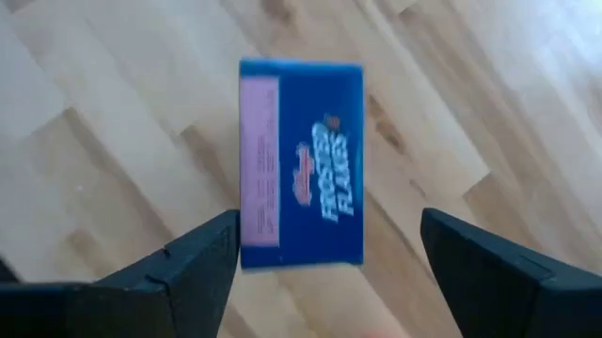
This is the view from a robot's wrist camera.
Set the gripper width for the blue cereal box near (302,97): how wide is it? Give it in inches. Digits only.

1.6

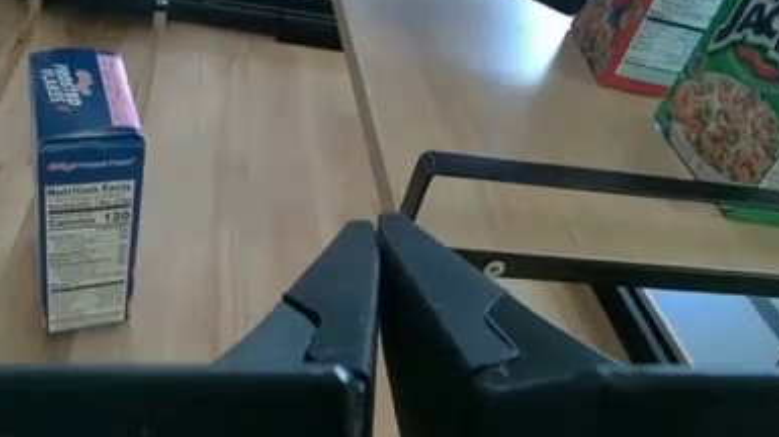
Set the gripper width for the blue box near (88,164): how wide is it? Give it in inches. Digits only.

1.6

